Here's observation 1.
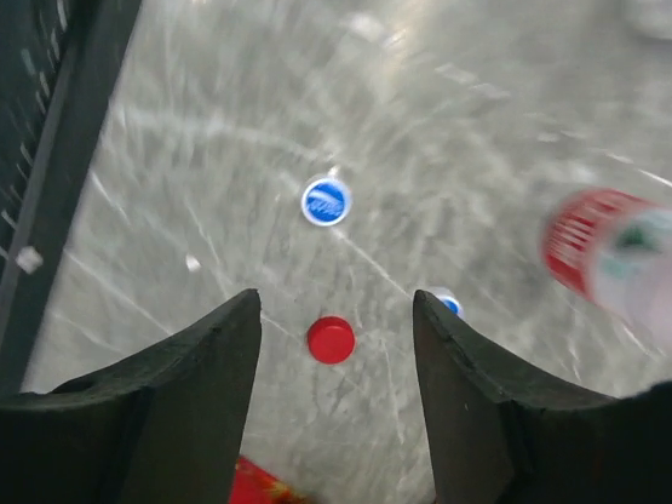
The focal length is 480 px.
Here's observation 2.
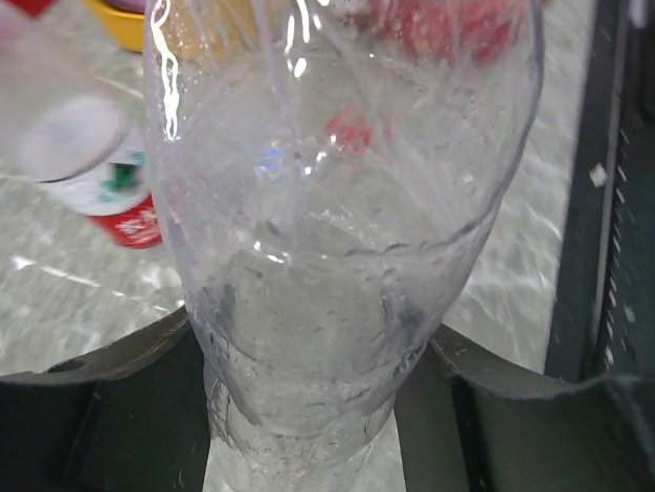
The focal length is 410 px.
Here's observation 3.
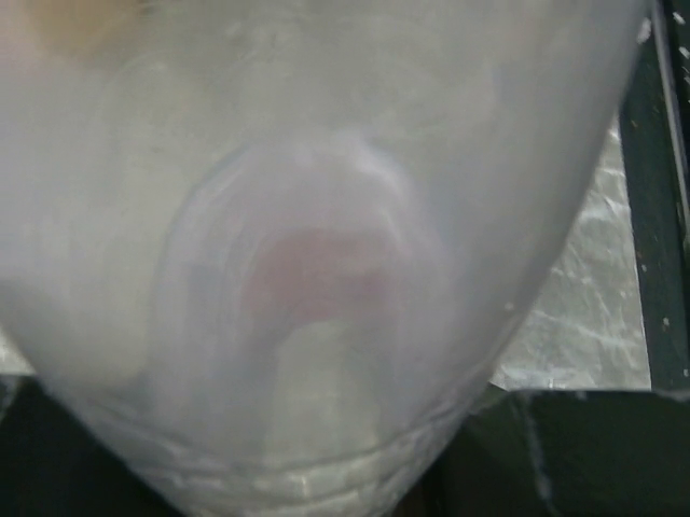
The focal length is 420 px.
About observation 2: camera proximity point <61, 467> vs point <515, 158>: point <61, 467>
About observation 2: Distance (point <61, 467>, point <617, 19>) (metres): 0.511
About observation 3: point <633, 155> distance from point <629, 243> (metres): 0.050
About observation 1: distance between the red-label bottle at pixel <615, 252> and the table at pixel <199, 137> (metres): 0.232
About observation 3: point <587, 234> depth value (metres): 0.219
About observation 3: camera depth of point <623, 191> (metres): 0.219
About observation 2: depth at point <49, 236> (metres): 0.360
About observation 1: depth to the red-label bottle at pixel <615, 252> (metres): 0.218
